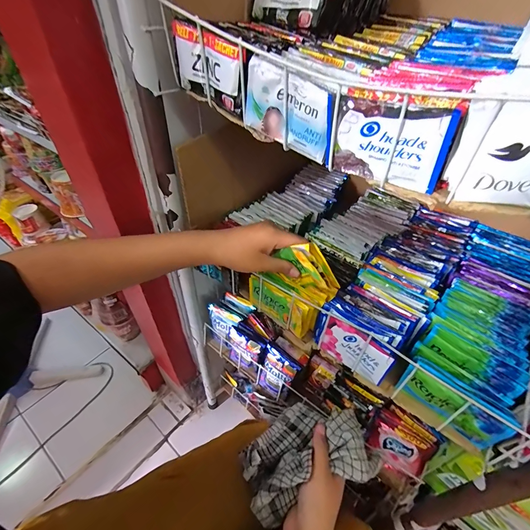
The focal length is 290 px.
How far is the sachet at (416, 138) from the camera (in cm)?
22.4
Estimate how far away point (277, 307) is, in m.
0.398
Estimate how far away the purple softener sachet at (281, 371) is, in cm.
57.0
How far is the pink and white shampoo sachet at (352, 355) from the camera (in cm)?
35.1
